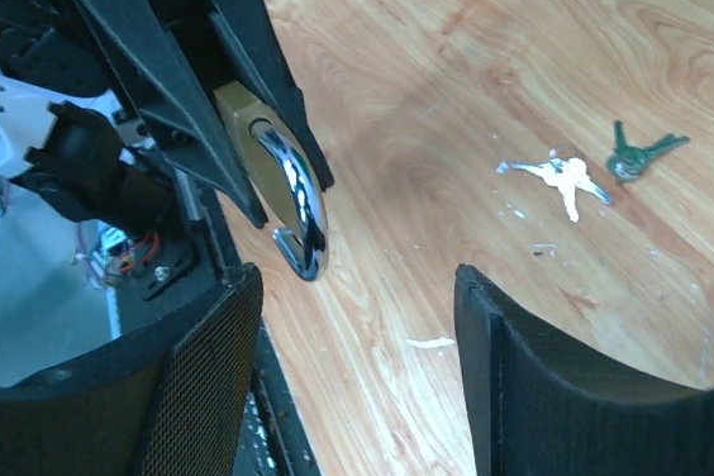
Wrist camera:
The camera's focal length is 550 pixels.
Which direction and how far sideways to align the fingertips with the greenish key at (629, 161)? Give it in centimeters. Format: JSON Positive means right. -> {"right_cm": 16}
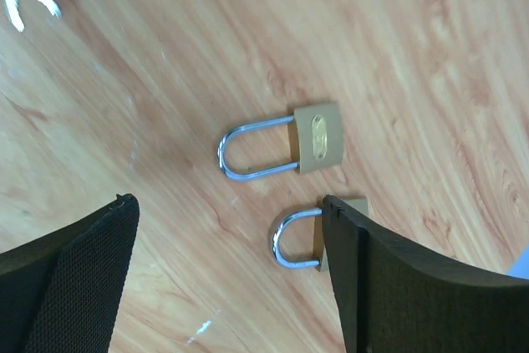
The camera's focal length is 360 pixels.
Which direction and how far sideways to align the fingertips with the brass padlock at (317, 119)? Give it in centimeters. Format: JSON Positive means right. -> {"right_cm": 7}
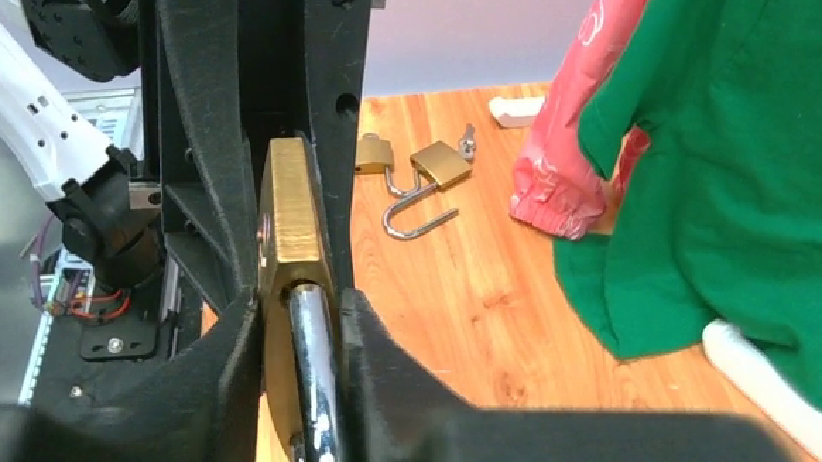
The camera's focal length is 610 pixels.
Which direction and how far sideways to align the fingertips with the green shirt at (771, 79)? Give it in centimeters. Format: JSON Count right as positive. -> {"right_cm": 29}
